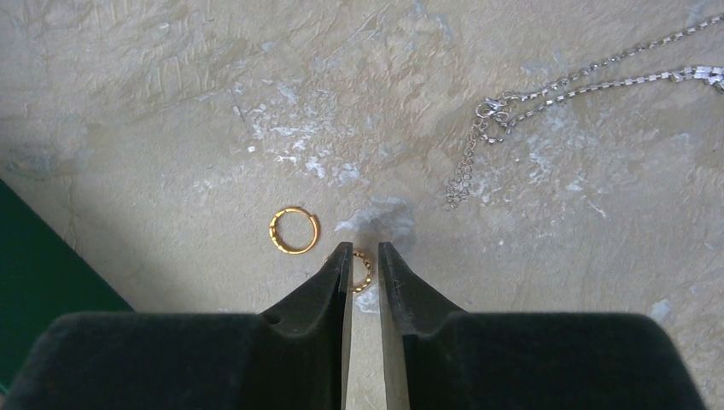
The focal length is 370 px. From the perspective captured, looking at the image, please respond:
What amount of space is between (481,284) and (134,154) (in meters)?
0.161

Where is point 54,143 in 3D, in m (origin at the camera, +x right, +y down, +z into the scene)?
(-0.139, -0.030, 0.162)

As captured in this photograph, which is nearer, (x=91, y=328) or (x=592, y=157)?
(x=91, y=328)

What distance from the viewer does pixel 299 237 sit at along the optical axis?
0.163 metres

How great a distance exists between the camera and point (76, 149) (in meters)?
0.161

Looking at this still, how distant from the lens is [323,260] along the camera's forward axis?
16.5 cm

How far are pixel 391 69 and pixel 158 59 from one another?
94 mm

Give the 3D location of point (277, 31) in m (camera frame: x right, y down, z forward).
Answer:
(-0.035, -0.069, 0.142)

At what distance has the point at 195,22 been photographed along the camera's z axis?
14.4 cm

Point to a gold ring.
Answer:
[368,279]

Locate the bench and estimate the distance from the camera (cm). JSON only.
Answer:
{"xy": [171, 120], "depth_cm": 15.5}

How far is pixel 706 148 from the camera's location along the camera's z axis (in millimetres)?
139

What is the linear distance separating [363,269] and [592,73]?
11.8cm

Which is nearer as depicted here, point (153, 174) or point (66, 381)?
point (66, 381)

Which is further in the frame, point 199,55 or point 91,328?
point 199,55

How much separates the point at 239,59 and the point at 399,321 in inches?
4.89

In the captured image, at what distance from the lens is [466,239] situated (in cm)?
15.7

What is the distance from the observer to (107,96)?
0.154m

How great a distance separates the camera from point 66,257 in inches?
6.67
